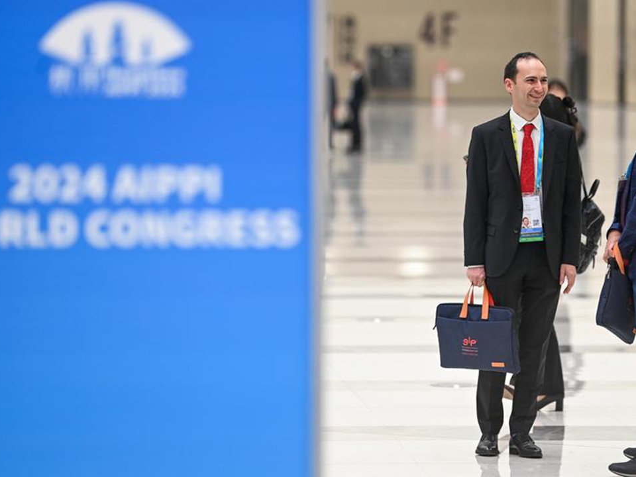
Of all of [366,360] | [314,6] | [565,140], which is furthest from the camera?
[366,360]

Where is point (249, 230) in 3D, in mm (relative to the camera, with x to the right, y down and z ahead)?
(-124, -14, 4700)

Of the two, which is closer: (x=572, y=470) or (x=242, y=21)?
(x=242, y=21)

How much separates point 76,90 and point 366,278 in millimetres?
18201

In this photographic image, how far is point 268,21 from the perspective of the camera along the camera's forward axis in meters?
4.64

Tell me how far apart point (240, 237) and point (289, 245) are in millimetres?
90

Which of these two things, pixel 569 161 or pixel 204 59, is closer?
pixel 204 59

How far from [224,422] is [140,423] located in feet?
0.52

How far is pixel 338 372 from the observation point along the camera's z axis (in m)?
15.3

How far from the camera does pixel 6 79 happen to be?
184 inches

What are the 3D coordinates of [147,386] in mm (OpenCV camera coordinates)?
(-317, 275, 4833)

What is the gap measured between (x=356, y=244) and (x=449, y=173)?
16822 mm

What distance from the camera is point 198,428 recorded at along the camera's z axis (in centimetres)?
483

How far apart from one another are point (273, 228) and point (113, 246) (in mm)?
294

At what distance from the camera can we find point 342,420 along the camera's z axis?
12929mm

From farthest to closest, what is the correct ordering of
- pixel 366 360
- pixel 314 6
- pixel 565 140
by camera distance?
pixel 366 360 → pixel 565 140 → pixel 314 6

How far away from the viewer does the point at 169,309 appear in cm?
480

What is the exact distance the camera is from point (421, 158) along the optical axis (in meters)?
50.1

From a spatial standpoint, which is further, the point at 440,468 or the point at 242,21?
the point at 440,468

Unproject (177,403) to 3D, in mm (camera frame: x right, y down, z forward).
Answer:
(-260, 305, 4829)

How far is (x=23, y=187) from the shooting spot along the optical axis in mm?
4689

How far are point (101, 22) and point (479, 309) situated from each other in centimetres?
641

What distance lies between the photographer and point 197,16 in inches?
183
